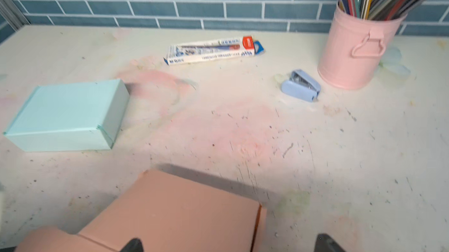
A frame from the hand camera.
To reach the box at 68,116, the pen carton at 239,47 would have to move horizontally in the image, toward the left.
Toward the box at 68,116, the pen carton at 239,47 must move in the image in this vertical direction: down.
